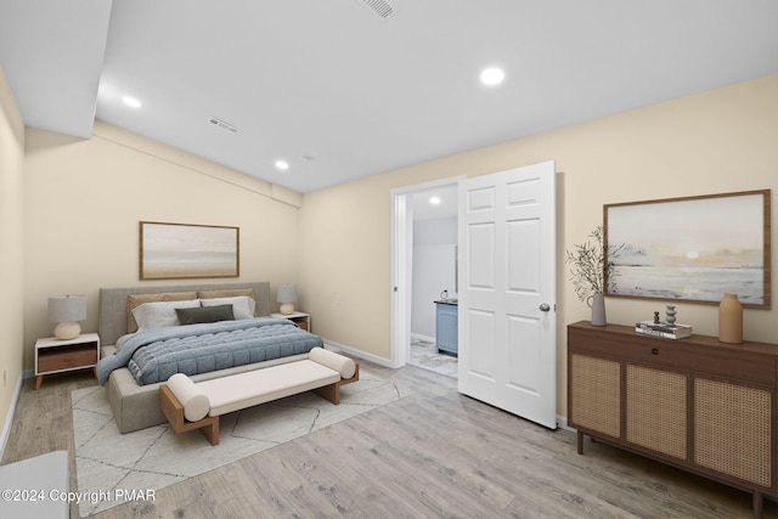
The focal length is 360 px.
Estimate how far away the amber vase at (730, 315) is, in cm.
205.1
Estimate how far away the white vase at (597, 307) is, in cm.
256.8
